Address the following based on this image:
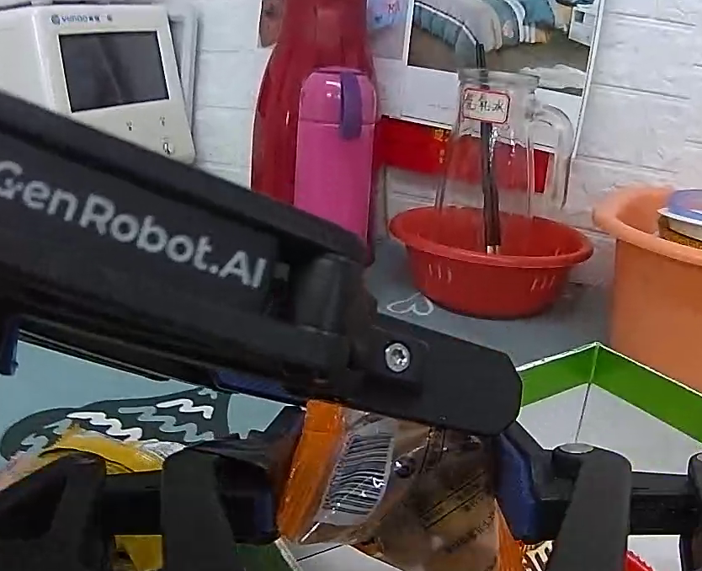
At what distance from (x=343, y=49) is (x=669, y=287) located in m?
0.36

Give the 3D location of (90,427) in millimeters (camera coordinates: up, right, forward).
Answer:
(-82, -151, 336)

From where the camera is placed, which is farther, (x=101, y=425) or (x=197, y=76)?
(x=197, y=76)

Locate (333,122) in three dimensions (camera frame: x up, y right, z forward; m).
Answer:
(0.124, -0.014, 0.470)

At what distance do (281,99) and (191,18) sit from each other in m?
0.28

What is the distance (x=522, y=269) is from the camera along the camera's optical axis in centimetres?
48.5

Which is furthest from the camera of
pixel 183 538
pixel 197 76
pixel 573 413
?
pixel 197 76

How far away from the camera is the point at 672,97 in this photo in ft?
1.70

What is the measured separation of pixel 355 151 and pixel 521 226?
0.18 metres

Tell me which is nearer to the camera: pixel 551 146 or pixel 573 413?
pixel 573 413

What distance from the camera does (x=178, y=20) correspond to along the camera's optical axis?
0.76 meters

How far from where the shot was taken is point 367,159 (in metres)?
0.49

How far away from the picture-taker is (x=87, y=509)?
0.07 m

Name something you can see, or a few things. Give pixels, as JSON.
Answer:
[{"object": "orange packet", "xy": [386, 477]}]

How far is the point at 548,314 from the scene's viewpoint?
1.730 ft

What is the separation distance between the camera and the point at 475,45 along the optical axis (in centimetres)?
57.7

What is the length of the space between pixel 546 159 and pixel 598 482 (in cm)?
50.5

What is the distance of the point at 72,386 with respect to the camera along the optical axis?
0.38 metres
